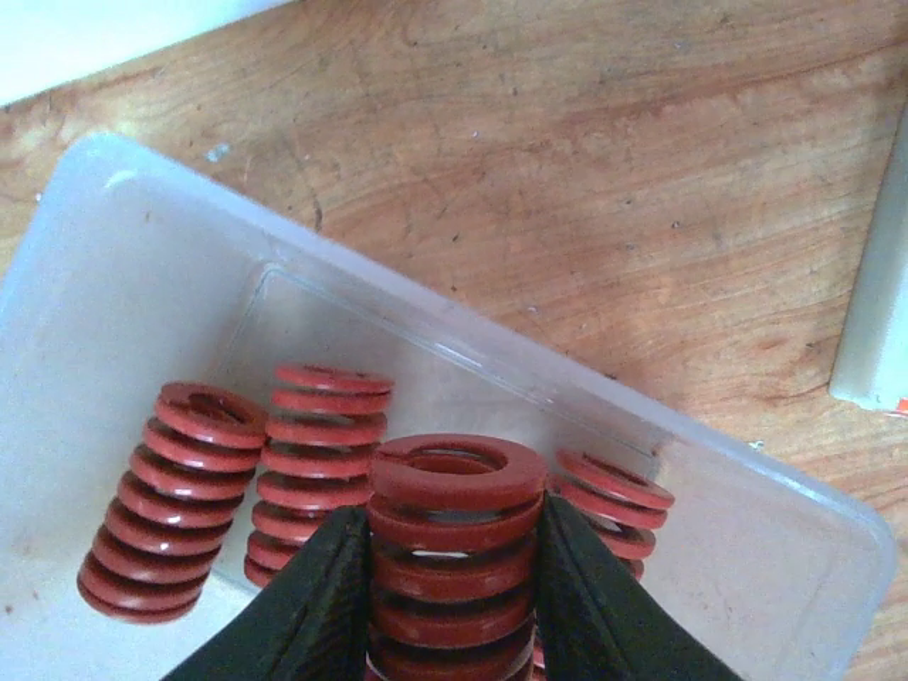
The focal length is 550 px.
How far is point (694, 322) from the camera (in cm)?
15.5
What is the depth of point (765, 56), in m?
0.153
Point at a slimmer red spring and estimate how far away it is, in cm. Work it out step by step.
Location: (168, 518)
Endpoints: (119, 481), (226, 530)
Apparent span = √((226 - 119)² + (530 - 481)²) = 118 px
True span ≈ 2.7 cm
Distance = focal length · true span / apparent span = 550 · 2.7 / 118 = 12.6 cm
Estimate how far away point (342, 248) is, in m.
0.157
